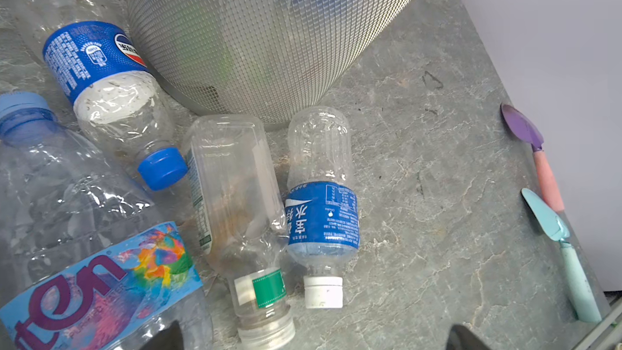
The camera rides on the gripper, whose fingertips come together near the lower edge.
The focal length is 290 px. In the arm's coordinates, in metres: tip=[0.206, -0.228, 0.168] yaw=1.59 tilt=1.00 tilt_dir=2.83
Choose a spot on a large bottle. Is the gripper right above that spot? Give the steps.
Large bottle: pixel (68, 22)
Spot straight below the gripper: (208, 340)
Offset right in the picture ~ -0.131 m
Offset up in the picture ~ 0.184 m
Picture right, in the arm's axes = (cos(yaw), sin(yaw)) = (cos(1.59), sin(1.59)) = (-0.019, 1.000)
Picture up, in the arm's axes = (-sin(yaw), cos(yaw)) = (-1.000, -0.019)
Move = offset right * picture right + offset up * picture up = -0.131 * (-0.019, 1.000) + 0.184 * (-1.000, -0.019) = (-0.182, -0.134) m
Goal = tip + move = (0.206, -0.228) + (-0.182, -0.134) = (0.024, -0.362) m
Distance to move = sqrt((-0.182)**2 + (-0.134)**2) = 0.226 m
Lined up (within 0.02 m)? 0.226 >= 0.02, so no
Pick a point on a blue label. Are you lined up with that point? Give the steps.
Blue label: pixel (88, 51)
Spot straight below the gripper: (208, 340)
Offset right in the picture ~ -0.113 m
Offset up in the picture ~ 0.162 m
Picture right, in the arm's axes = (cos(yaw), sin(yaw)) = (cos(1.59), sin(1.59)) = (-0.019, 1.000)
Picture up, in the arm's axes = (-sin(yaw), cos(yaw)) = (-1.000, -0.019)
Move = offset right * picture right + offset up * picture up = -0.113 * (-0.019, 1.000) + 0.162 * (-1.000, -0.019) = (-0.160, -0.116) m
Goal = tip + move = (0.206, -0.228) + (-0.160, -0.116) = (0.046, -0.344) m
Distance to move = sqrt((-0.160)**2 + (-0.116)**2) = 0.198 m
Lined up (within 0.02 m)? 0.198 >= 0.02, so no
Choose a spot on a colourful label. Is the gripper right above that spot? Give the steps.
Colourful label: pixel (94, 303)
Spot straight below the gripper: (208, 340)
Offset right in the picture ~ -0.073 m
Offset up in the picture ~ 0.018 m
Picture right, in the arm's axes = (cos(yaw), sin(yaw)) = (cos(1.59), sin(1.59)) = (-0.019, 1.000)
Picture up, in the arm's axes = (-sin(yaw), cos(yaw)) = (-1.000, -0.019)
Move = offset right * picture right + offset up * picture up = -0.073 * (-0.019, 1.000) + 0.018 * (-1.000, -0.019) = (-0.017, -0.073) m
Goal = tip + move = (0.206, -0.228) + (-0.017, -0.073) = (0.189, -0.301) m
Distance to move = sqrt((-0.017)**2 + (-0.073)**2) = 0.075 m
Lined up (within 0.02 m)? 0.075 >= 0.02, so no
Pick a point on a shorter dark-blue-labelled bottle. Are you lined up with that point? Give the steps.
Shorter dark-blue-labelled bottle: pixel (320, 205)
Spot straight below the gripper: (208, 340)
Offset right in the picture ~ 0.061 m
Offset up in the picture ~ 0.089 m
Picture right, in the arm's axes = (cos(yaw), sin(yaw)) = (cos(1.59), sin(1.59)) = (-0.019, 1.000)
Picture up, in the arm's axes = (-sin(yaw), cos(yaw)) = (-1.000, -0.019)
Move = offset right * picture right + offset up * picture up = 0.061 * (-0.019, 1.000) + 0.089 * (-1.000, -0.019) = (-0.090, 0.059) m
Goal = tip + move = (0.206, -0.228) + (-0.090, 0.059) = (0.116, -0.169) m
Distance to move = sqrt((-0.090)**2 + 0.059**2) = 0.108 m
Lined up (within 0.02 m)? 0.108 >= 0.02, so no
